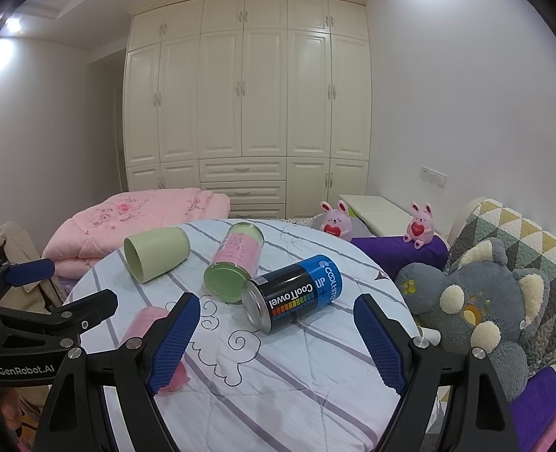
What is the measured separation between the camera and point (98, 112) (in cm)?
227.7

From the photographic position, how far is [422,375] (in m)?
0.05

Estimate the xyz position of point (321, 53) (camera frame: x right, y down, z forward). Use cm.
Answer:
(40.1, -159.5, 165.6)

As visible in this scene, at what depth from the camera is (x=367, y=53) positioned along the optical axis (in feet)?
5.42

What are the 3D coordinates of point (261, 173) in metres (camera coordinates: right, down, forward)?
(-0.154, -0.475, 2.066)

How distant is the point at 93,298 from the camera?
0.331 ft

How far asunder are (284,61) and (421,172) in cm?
147.7

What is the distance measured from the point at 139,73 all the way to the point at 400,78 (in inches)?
91.24

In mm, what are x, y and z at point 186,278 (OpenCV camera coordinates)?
(-146, 83, 342)

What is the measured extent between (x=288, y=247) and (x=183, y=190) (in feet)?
4.38

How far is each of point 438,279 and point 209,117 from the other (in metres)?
2.03

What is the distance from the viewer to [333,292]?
0.27 m

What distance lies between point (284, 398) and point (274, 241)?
0.33 metres

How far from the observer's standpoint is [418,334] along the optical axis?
0.24 meters

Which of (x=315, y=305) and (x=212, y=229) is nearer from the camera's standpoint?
(x=315, y=305)

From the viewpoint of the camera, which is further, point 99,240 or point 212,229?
point 99,240

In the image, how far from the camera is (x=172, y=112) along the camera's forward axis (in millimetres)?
1786

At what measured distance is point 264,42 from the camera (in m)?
1.60

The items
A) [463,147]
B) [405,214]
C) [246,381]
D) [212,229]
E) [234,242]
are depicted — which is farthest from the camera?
[405,214]

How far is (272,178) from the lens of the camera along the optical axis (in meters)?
2.09

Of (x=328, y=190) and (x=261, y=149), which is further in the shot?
(x=328, y=190)

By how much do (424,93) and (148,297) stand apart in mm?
1683

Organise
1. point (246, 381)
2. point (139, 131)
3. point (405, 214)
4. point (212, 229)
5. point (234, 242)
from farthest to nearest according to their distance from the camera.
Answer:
1. point (139, 131)
2. point (405, 214)
3. point (212, 229)
4. point (234, 242)
5. point (246, 381)
